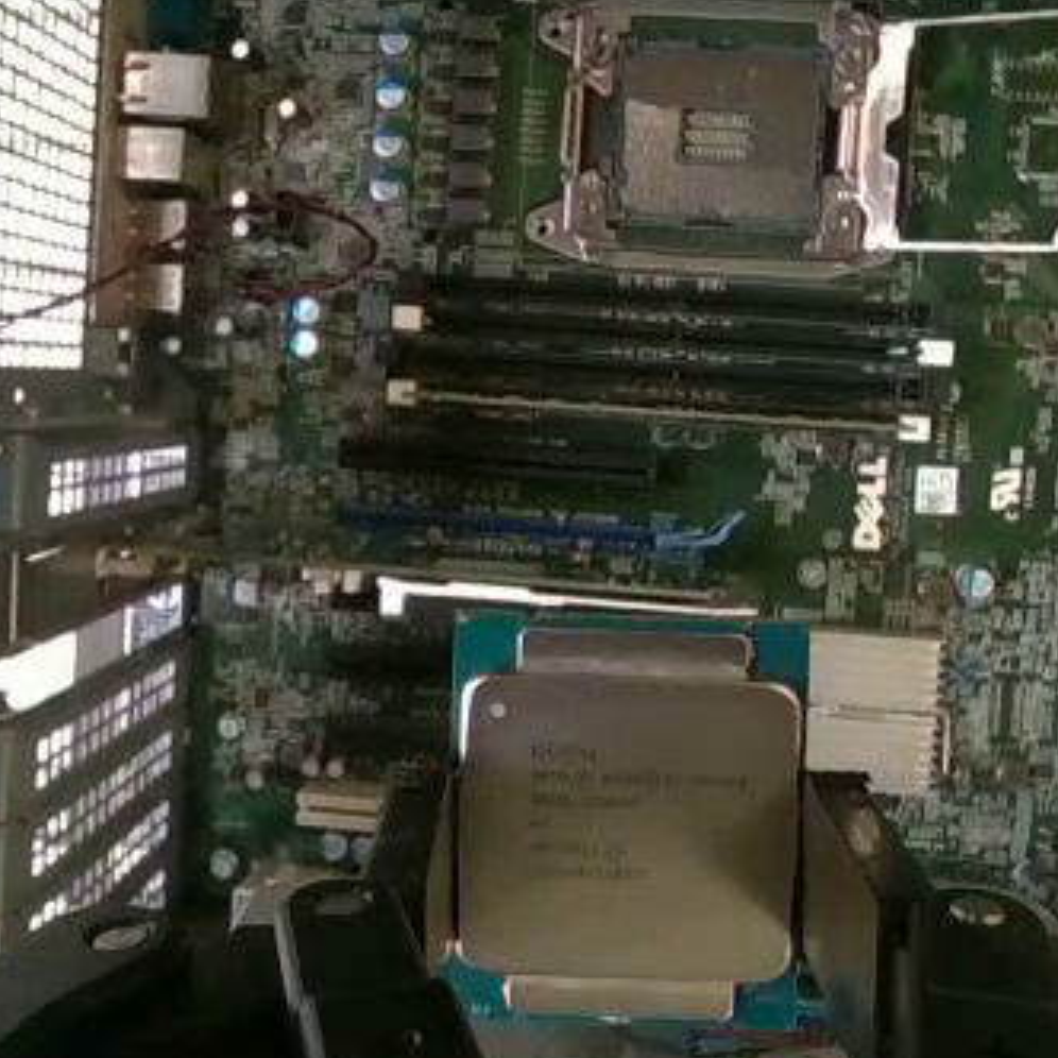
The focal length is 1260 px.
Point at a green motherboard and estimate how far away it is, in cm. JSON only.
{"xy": [1043, 479], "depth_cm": 35.3}
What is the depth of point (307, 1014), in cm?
9.1
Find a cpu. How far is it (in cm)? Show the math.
Location: (623, 826)
Opposite edges: (610, 1015), (624, 623)
Apparent span = sqrt((624 - 610)**2 + (1015 - 623)**2) = 392 px
True span ~ 5.0 cm
Distance = focal length * true span / apparent span = 1260 * 5.0 / 392 = 16.1 cm
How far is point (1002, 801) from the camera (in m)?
0.356
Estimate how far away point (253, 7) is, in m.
0.362
